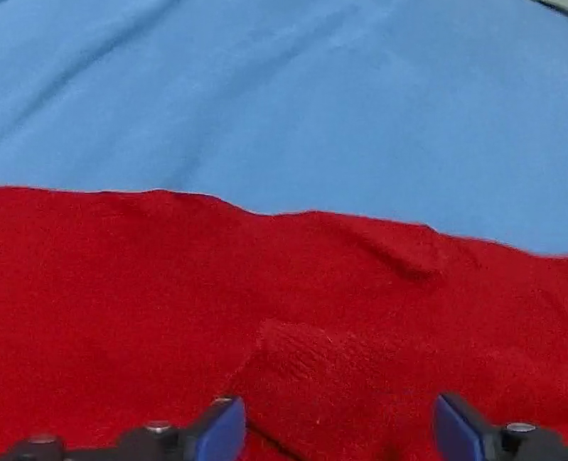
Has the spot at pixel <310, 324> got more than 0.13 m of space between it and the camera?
yes
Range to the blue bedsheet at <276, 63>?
0.386 m
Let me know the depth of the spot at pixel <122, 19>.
0.377 m
